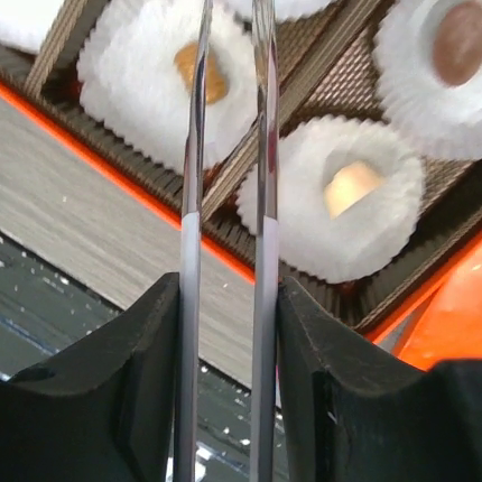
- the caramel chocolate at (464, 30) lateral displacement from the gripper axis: 10.6 centimeters to the right
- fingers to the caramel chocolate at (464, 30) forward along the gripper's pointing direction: 12.4 centimeters
